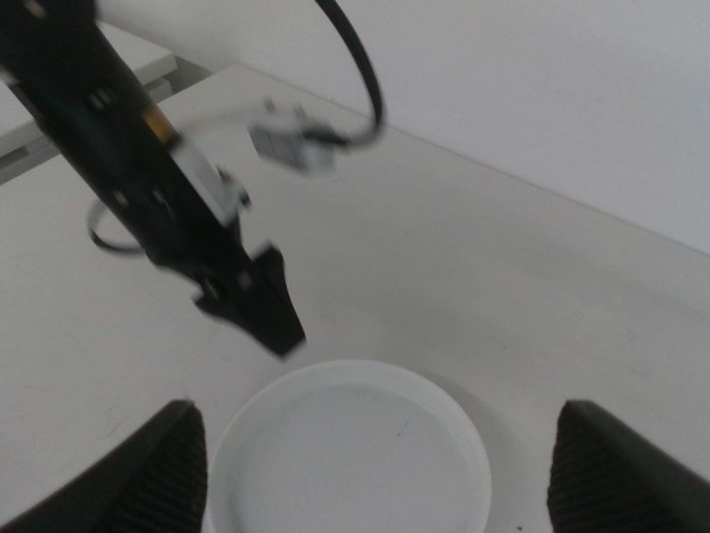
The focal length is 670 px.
Which is further off, the spot at <589, 486> or the spot at <596, 249>? Answer in a sentence. Of the spot at <589, 486> and the spot at <596, 249>, the more distant from the viewpoint is the spot at <596, 249>.
how far apart the spot at <170, 338> and the spot at <684, 34>
Answer in a sentence. Between the spot at <170, 338> and the spot at <684, 34>, the distance is 48.6 centimeters.
depth from camera for the spot at <485, 433>
Answer in a sentence. The depth of the spot at <485, 433> is 49.6 centimeters.
Who's closer to the camera, the spot at <108, 71> or the spot at <684, 34>? Answer in a sentence. Between the spot at <108, 71> and the spot at <684, 34>, the one more in the foreground is the spot at <108, 71>.
